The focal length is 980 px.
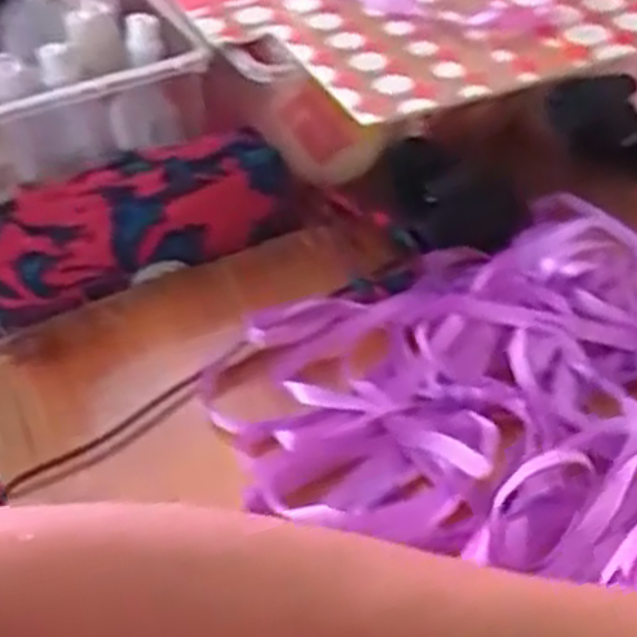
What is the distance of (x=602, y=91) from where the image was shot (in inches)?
24.78

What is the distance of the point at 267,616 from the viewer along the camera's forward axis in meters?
0.266

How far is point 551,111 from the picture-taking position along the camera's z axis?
63.7 cm

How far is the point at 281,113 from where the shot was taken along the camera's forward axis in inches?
25.62

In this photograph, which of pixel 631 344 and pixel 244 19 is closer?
pixel 631 344

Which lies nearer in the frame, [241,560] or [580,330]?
[241,560]

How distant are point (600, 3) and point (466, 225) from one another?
158mm

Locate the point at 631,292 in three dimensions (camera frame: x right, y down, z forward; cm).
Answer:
(15.8, -1.4, 48.6)

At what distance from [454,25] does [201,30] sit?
5.93 inches

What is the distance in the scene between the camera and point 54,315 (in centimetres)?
58.0

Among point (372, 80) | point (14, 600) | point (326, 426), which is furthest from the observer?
point (372, 80)

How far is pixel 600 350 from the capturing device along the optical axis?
468 mm

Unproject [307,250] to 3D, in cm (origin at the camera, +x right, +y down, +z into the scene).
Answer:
(-0.5, -4.0, 61.3)

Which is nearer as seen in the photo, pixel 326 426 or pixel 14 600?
pixel 14 600

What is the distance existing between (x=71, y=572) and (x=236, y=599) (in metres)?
0.044

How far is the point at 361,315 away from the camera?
1.709 ft

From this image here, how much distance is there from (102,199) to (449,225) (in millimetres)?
190

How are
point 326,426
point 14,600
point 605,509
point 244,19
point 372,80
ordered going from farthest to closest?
point 244,19 > point 372,80 > point 326,426 > point 605,509 > point 14,600

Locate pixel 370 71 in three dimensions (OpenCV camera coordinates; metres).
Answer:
(0.030, -0.128, 0.545)

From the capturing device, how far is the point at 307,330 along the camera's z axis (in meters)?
0.528

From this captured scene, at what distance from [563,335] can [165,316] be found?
0.239 metres

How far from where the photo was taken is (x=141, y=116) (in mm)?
659
